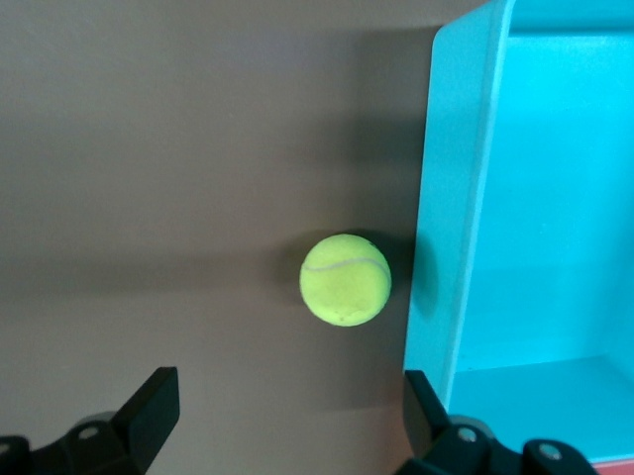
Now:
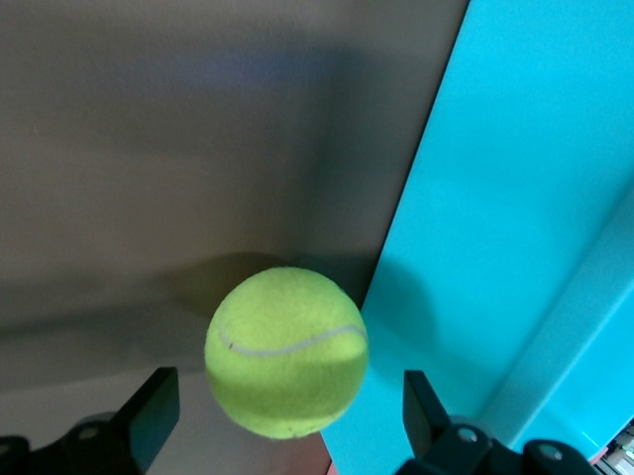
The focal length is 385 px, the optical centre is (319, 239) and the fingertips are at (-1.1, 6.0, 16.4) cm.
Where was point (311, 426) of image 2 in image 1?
[348, 311]
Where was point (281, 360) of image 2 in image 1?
[327, 272]
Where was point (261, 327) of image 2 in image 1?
[319, 257]
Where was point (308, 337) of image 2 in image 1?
[341, 261]
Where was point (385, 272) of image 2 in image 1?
[418, 246]
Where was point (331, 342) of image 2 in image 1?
[354, 264]
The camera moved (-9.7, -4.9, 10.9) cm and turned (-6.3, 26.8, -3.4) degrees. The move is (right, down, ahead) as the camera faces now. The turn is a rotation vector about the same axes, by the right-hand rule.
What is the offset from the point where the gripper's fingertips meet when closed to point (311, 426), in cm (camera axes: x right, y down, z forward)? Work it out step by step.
In image 1: (348, 311)
Lens distortion: small
With the camera's turn undone = (348, 311) rotated by (6.3, -26.8, 3.4) degrees = (157, 267)
Parallax in y = 267 − 426 = -159 px
Pixels from centre = 267 − 239 = 28 px
Depth = (focal length × move down − pixels from centre × move ahead) / parallax = (385 × (-4.9) − 28 × 10.9) / (-159) = (-1886.5 − 305.2) / (-159) = -2191.7 / (-159) = 13.8 cm
Right of the camera = (x − centre x) × depth / focal length = (311 − 319) × 13.8 / 385 = -0.3 cm
Down from the camera = (y − centre y) × depth / focal length = (426 − 239) × 13.8 / 385 = 6.7 cm
Offset = (right, down, depth) − fingertips = (-0.3, 6.7, 13.8) − (-1.1, 6.0, 16.4) = (0.8, 0.7, -2.6) cm
Is that point where the fingertips would close? maybe
